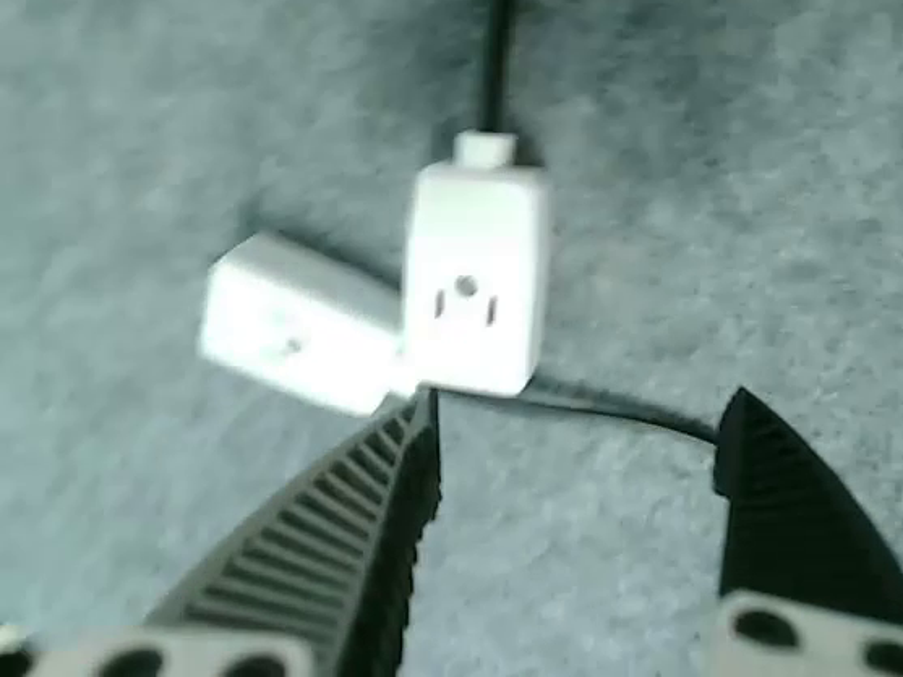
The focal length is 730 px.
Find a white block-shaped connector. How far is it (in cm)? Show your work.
Location: (300, 321)
Edge pixels: (283, 390), (336, 263)
Size in pixels = √((336 − 283)² + (390 − 263)²) = 138 px
True size ≈ 3.6 cm
Distance from the camera = focal length × true size ÷ size in pixels = 730 × 3.6 ÷ 138 = 19.0 cm
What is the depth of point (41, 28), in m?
0.196
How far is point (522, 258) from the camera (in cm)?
15.9
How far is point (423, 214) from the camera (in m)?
0.160
